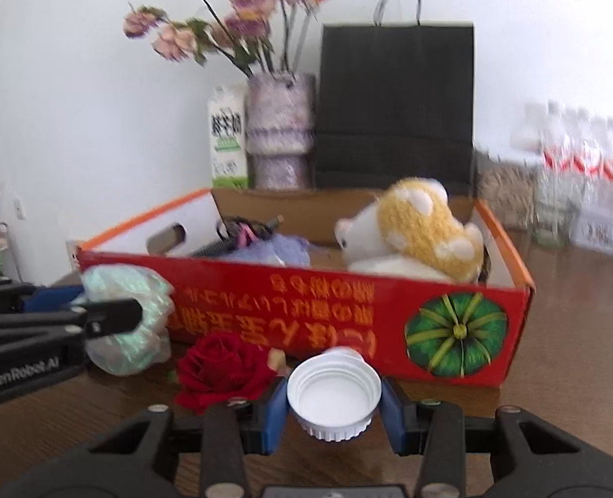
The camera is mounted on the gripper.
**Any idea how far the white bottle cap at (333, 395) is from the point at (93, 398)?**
Roughly 6.8 inches.

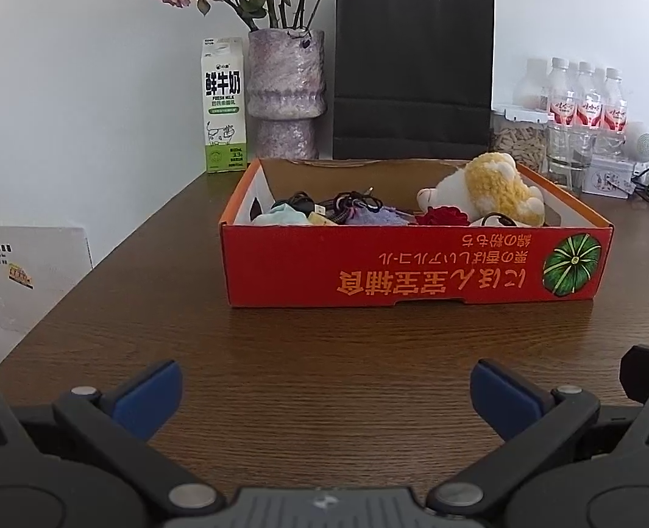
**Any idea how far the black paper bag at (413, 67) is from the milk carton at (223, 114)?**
Roughly 12.7 inches.

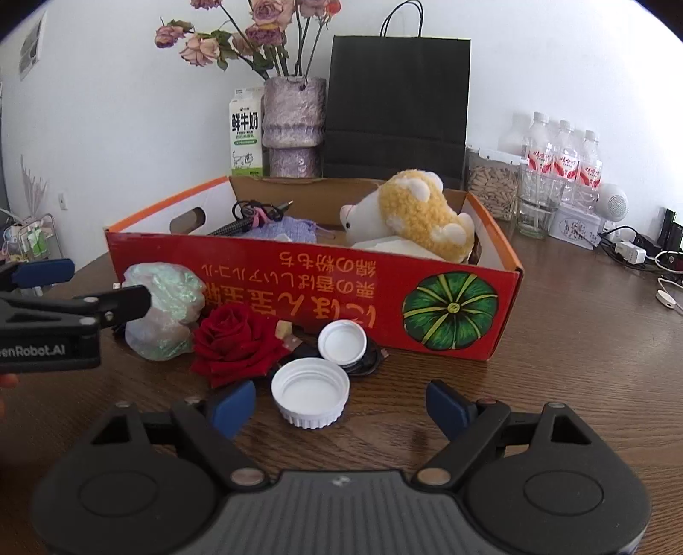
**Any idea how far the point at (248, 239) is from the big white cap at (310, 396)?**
Roughly 4.0 inches.

